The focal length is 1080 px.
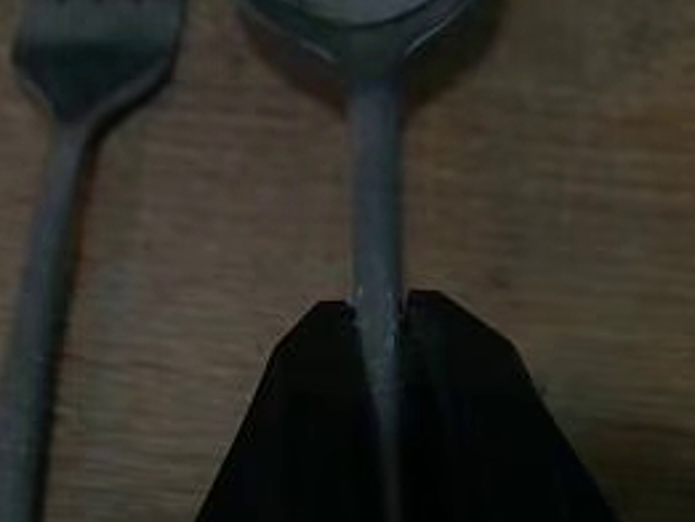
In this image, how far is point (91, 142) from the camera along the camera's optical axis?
0.137 metres

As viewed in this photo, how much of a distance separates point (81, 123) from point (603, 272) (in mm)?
66

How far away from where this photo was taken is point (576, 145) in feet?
0.459

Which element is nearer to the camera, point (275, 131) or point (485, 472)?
point (485, 472)

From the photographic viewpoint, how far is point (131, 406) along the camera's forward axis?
0.119 meters

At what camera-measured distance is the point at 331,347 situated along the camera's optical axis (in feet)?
0.310

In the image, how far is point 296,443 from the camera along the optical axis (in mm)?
80

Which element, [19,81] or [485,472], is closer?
[485,472]

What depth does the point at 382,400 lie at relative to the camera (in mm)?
98

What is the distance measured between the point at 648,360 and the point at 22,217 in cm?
7.6

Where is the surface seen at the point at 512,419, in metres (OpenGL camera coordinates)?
(0.012, -0.012, -0.084)

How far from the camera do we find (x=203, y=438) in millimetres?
118

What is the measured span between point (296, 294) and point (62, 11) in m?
0.052

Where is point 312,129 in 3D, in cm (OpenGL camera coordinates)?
(-0.5, 1.7, -14.0)

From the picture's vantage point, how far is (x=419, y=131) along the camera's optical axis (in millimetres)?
139

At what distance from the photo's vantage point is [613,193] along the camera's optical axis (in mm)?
137

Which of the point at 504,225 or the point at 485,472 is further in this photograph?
the point at 504,225

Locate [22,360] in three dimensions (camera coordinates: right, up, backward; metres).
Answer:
(-0.036, -0.011, -0.120)

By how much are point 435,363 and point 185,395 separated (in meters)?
0.040

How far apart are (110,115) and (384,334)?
54mm
